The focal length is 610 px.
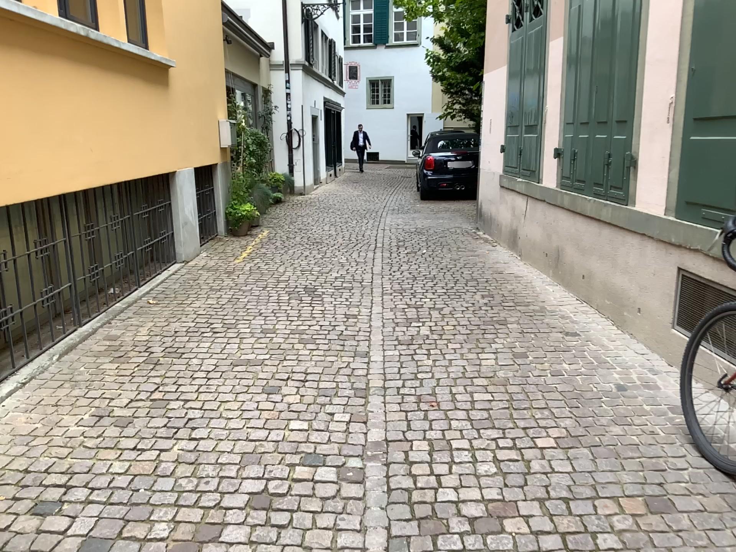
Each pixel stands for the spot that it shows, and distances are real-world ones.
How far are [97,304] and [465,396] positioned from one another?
2.98 metres

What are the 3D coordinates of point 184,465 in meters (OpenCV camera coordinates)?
(-0.78, 0.83, 2.68)

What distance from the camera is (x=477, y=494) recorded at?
247 centimetres

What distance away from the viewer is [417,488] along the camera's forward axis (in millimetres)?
2527

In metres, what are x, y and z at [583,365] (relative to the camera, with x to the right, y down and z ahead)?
(1.34, 0.54, 3.69)

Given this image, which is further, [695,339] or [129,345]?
[129,345]

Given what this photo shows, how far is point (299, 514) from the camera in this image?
2.35 m

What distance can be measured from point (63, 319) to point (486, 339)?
118 inches

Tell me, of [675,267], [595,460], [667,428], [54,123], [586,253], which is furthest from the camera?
[586,253]

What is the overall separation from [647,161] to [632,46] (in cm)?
80

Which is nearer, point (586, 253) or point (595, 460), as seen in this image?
point (595, 460)

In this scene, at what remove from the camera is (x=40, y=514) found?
231cm

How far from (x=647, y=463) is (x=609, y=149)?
2609 millimetres

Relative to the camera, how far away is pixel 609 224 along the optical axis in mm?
4520

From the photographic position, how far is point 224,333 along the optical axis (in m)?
4.40

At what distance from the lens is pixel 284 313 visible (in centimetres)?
491

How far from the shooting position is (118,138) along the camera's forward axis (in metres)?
4.98

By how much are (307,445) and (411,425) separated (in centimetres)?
54

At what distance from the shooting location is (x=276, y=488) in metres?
2.52

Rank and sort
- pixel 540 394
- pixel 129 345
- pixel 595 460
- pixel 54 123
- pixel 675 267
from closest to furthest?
pixel 595 460 → pixel 540 394 → pixel 675 267 → pixel 54 123 → pixel 129 345

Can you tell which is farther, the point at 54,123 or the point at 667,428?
the point at 54,123

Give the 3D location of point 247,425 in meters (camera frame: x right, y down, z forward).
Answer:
(-0.57, 0.74, 3.05)

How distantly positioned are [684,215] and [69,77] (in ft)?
13.1
